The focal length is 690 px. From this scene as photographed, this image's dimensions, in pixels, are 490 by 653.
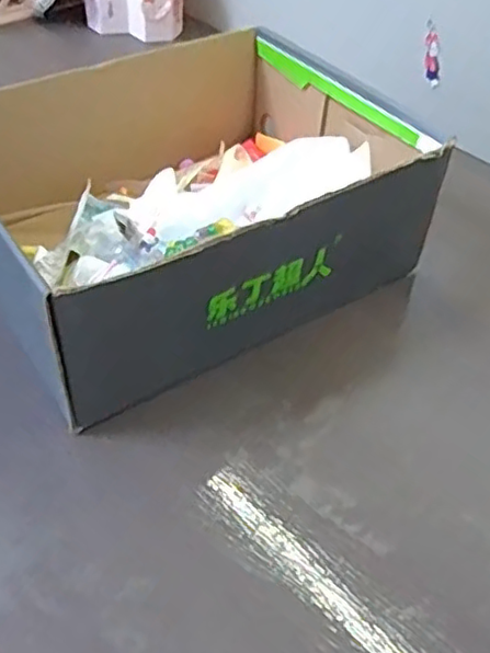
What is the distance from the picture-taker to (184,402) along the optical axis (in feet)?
1.379

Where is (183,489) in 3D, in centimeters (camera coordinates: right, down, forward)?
(-3.4, 8.8, 37.3)

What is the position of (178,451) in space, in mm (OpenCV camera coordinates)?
(-39, 71, 392)

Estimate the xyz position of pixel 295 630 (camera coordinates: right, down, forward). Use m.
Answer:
(0.023, 0.143, 0.328)

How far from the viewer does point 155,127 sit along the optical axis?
57.3 centimetres

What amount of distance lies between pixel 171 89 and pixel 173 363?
0.251 m

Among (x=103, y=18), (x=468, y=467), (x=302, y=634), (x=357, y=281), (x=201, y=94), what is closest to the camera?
(x=302, y=634)

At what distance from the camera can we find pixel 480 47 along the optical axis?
0.599m

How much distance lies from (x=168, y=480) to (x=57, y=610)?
86 millimetres

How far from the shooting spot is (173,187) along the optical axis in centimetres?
53.6

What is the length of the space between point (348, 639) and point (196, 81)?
42.9cm

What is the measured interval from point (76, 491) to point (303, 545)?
126 mm

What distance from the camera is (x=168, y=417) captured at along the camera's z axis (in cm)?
41.1

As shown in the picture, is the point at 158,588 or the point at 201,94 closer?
the point at 158,588

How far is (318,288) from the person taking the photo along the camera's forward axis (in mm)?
456

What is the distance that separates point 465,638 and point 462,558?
1.63 inches

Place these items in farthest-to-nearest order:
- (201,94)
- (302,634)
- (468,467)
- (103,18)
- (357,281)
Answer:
(103,18)
(201,94)
(357,281)
(468,467)
(302,634)

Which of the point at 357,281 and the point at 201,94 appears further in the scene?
the point at 201,94

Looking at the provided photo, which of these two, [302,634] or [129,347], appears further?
[129,347]

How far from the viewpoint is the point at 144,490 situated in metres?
0.373

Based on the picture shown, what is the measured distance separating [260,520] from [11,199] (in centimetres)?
32.8

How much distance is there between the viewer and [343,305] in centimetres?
48.8

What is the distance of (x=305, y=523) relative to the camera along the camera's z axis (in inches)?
14.51
